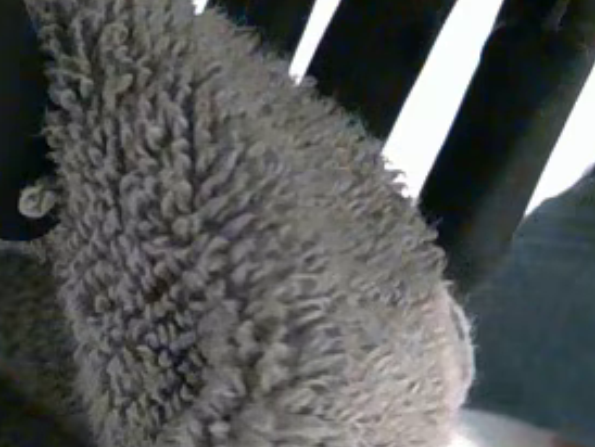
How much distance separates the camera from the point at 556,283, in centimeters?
It's roughly 25.5 centimeters from the lens.
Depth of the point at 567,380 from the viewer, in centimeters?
About 23.4 centimeters.
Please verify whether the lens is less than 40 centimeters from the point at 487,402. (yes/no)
Yes.
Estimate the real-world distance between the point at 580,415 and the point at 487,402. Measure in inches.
Looks like 1.0 inches.
